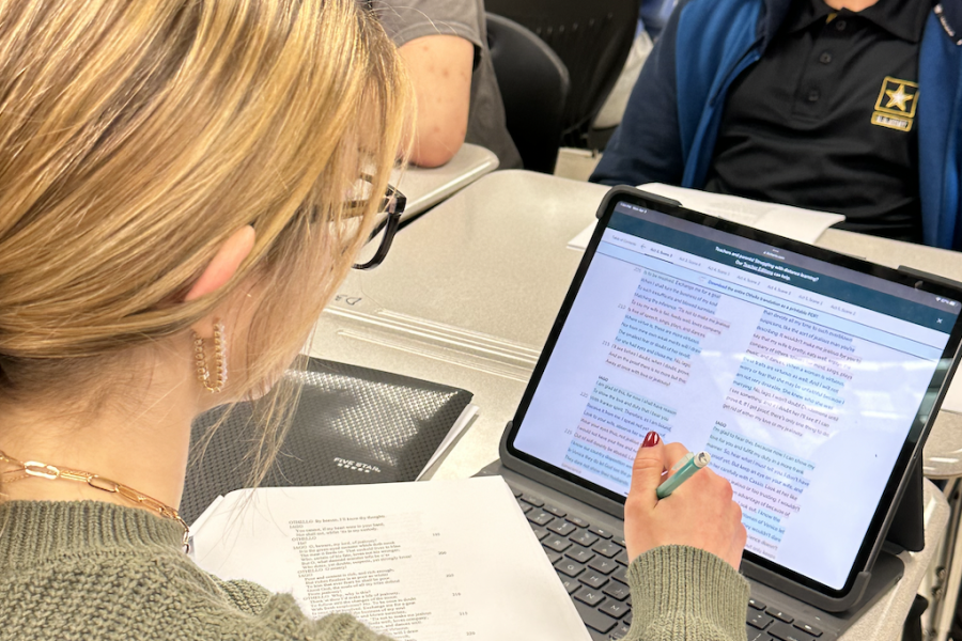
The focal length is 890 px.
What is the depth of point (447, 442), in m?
0.87
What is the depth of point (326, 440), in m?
0.84
